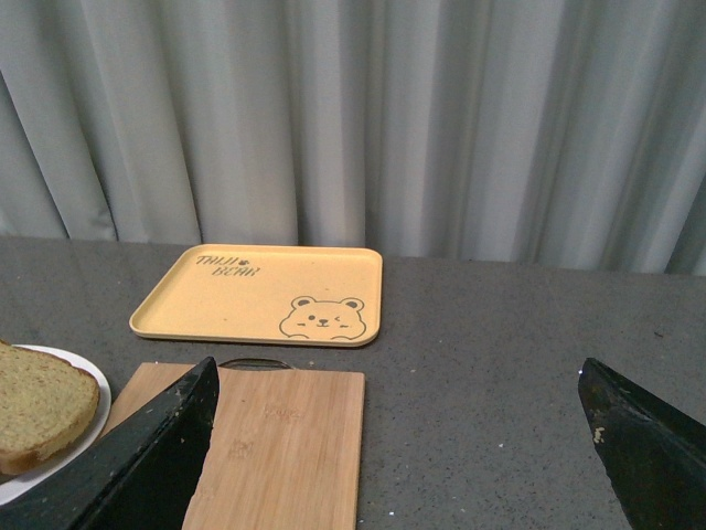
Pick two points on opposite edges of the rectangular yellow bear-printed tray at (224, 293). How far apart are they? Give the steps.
Real span ≈ 31.5 cm
Opposite edges: (152, 290), (379, 298)
Apparent span = √((379 - 152)² + (298 - 290)²) = 227 px
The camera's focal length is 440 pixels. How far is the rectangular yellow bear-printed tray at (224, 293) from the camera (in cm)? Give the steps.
Distance from the camera = focal length × real span / apparent span = 440 × 31.5 / 227 = 61.1 cm
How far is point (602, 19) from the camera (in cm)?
54.4
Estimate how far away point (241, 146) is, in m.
0.625
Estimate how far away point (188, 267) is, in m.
0.677
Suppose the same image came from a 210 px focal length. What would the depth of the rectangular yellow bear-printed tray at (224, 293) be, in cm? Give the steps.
Distance from the camera = focal length × real span / apparent span = 210 × 31.5 / 227 = 29.1 cm
